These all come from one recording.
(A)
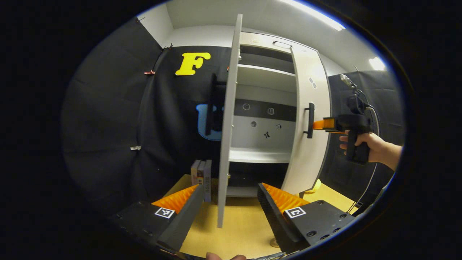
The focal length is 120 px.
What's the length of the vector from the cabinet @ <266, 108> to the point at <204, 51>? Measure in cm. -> 84.7 centimetres
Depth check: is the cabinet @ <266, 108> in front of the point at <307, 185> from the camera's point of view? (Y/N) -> N
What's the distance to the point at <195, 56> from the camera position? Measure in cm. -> 80.6 centimetres
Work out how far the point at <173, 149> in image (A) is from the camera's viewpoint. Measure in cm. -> 83.1 centimetres
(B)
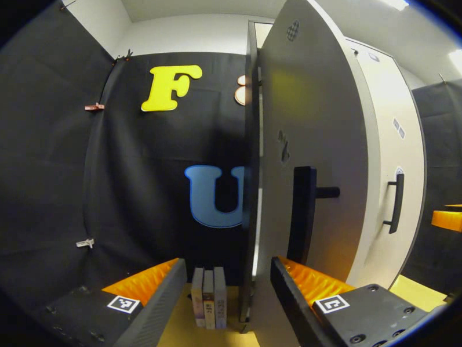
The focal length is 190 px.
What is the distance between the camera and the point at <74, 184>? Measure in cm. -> 56.7 centimetres
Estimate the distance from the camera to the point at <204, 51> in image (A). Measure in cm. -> 81.5 centimetres
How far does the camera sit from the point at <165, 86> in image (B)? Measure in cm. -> 78.9 centimetres
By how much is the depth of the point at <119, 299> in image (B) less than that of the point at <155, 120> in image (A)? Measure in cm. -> 70.0 centimetres
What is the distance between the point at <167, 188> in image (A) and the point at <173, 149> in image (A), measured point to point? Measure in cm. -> 43.8 centimetres
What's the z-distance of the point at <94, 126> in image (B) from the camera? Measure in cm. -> 66.5 centimetres
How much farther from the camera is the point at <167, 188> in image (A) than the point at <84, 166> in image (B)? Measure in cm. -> 19.4 centimetres
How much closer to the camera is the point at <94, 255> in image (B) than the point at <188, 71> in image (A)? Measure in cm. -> 20.0 centimetres
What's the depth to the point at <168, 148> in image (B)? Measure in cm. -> 77.2 centimetres
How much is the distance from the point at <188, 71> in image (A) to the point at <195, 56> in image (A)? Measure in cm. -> 20.3 centimetres
